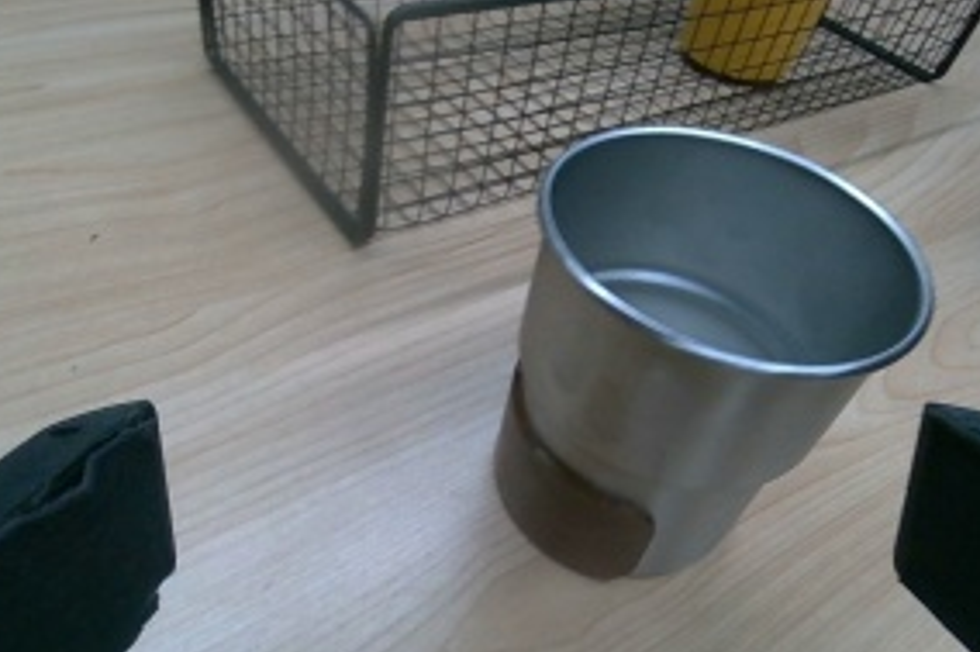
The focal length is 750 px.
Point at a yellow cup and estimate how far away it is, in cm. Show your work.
Position in the image: (740, 12)
Endpoints: (684, 25), (816, 25)
Size in the image = 816 - 684 = 132 px
Real size ~ 6.2 cm
Distance from the camera = focal length * real size / size in the image = 750 * 6.2 / 132 = 35.2 cm
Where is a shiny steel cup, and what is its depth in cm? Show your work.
Position in the image: (729, 284)
Endpoints: (501, 488), (821, 169)
Size in the image = sqrt((821 - 501)**2 + (488 - 169)**2) = 452 px
Real size ~ 10.7 cm
Distance from the camera = focal length * real size / size in the image = 750 * 10.7 / 452 = 17.8 cm
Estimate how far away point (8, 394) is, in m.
0.202
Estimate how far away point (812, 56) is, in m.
0.425
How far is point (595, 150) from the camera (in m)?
0.167
